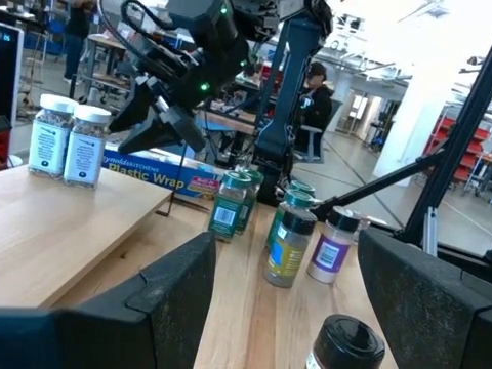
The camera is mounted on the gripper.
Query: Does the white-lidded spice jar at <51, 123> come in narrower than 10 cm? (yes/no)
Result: Yes.
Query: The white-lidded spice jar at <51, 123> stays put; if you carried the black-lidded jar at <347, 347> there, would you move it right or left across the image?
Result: left
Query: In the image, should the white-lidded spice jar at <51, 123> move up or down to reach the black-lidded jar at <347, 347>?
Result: down
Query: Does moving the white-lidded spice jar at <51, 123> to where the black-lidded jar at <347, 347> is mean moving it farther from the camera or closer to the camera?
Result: closer
